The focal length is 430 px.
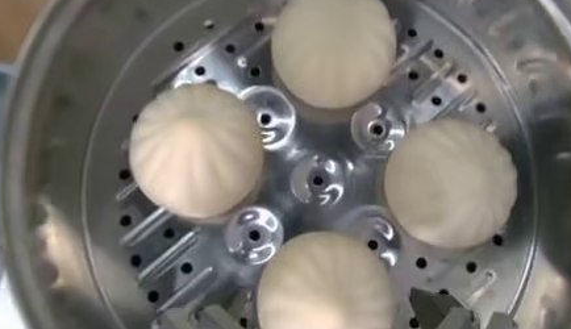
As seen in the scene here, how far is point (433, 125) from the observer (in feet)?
0.80

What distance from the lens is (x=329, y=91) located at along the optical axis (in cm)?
25.6

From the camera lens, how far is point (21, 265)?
7.78 inches

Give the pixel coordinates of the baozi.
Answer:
[326,284]

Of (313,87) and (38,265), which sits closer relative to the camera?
(38,265)

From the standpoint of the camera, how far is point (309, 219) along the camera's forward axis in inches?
10.36

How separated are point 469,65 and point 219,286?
0.21 metres

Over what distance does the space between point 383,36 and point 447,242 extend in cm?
12.3

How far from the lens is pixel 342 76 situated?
0.820 feet

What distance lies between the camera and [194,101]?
23.3cm

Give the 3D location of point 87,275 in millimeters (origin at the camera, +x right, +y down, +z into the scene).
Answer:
(-109, 62, 240)

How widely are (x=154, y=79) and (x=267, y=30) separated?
81mm

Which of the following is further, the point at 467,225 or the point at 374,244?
the point at 374,244

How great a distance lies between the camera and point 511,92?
10.24 inches

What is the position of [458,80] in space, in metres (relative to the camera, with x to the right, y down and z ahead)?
(0.111, -0.053, 0.273)

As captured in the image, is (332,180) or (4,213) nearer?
(4,213)

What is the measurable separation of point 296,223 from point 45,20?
6.58 inches

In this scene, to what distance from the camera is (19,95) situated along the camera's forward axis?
0.21 m
